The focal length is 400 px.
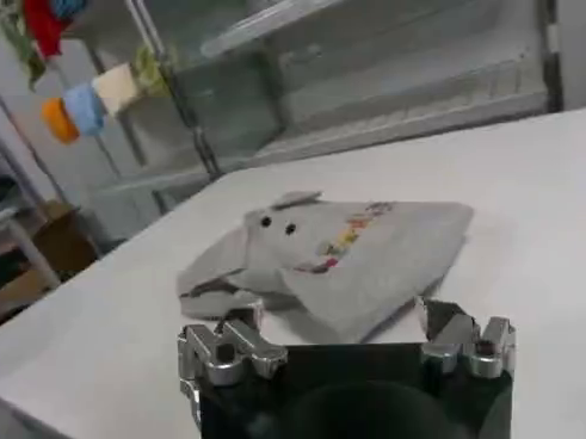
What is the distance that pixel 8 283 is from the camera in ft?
9.486

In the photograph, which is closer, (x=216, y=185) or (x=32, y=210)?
(x=216, y=185)

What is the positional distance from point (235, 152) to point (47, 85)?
4.414ft

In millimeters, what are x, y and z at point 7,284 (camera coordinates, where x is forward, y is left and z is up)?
(2879, 1938, -446)

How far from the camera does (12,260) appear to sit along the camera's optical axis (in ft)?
9.499

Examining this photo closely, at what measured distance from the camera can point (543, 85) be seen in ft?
2.884

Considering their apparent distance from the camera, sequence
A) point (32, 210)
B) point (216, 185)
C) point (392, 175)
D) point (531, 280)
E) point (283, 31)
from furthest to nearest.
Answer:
point (32, 210) > point (283, 31) > point (216, 185) > point (392, 175) > point (531, 280)

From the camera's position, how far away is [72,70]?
7.026 feet

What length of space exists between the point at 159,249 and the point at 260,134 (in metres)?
0.901

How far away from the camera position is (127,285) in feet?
1.926

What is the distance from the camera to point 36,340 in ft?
1.768

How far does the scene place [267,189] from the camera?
0.746m

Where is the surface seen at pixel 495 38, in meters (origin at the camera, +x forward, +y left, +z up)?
(1.126, -0.605, 0.540)

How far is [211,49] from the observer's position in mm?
1223

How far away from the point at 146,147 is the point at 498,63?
1.711m

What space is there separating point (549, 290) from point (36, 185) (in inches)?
135.40

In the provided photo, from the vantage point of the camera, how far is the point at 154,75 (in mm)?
1330

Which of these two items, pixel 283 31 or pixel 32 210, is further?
pixel 32 210

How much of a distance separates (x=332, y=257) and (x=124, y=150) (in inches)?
84.78

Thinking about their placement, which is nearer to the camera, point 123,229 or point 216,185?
point 216,185

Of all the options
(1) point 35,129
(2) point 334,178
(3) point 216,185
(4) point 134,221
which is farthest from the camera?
(4) point 134,221

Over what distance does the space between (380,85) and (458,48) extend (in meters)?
0.286

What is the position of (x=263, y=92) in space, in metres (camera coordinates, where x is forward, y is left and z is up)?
(1.524, 0.109, 0.480)
